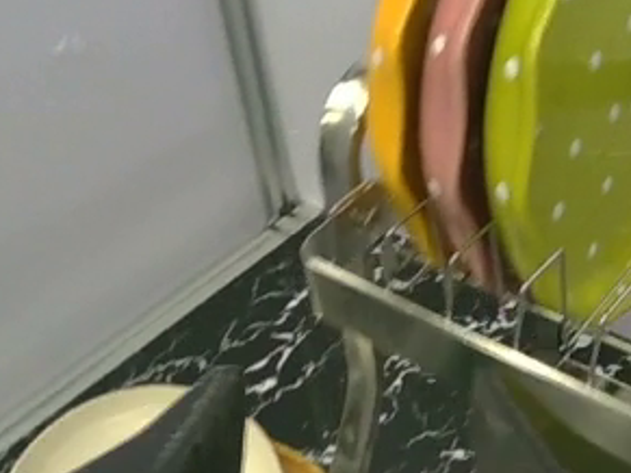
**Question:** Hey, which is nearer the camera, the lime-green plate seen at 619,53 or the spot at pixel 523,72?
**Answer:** the spot at pixel 523,72

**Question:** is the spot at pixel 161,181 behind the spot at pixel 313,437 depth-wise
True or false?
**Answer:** true

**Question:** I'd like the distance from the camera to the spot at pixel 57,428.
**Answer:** approximately 640mm

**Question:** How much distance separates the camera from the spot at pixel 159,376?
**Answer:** approximately 824mm

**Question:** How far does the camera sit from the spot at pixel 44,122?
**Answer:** approximately 794mm

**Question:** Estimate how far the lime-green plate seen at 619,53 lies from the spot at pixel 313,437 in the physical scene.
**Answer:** approximately 484mm

